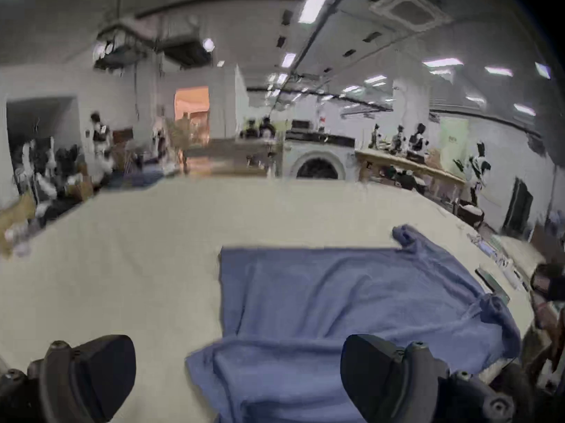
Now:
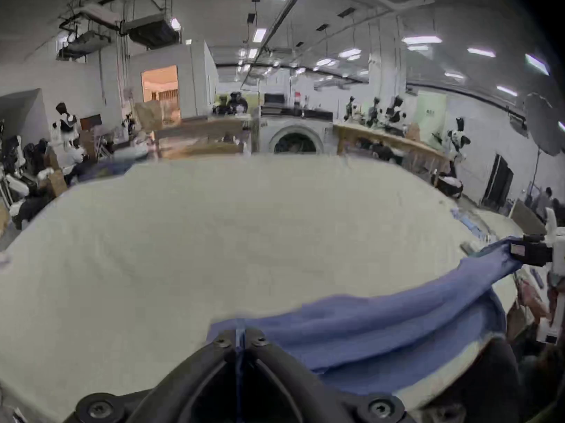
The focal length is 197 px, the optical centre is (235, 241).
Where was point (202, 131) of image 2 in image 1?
[228, 153]
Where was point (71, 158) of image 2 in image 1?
[101, 169]
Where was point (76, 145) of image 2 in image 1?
[107, 157]
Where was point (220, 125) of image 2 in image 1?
[246, 147]
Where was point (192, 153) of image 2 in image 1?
[217, 174]
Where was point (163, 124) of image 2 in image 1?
[191, 142]
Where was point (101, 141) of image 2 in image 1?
[131, 155]
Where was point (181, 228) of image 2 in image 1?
[195, 241]
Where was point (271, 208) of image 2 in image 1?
[285, 228]
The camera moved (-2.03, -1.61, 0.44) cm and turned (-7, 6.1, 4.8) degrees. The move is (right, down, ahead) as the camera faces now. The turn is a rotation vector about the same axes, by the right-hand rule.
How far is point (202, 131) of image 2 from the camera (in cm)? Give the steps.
Match in image 1: (228, 153)
Lens distortion: too large to triangulate
Depth: about 137.8 cm
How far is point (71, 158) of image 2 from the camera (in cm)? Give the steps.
Match in image 1: (101, 169)
Lens distortion: too large to triangulate
Depth: about 248.0 cm
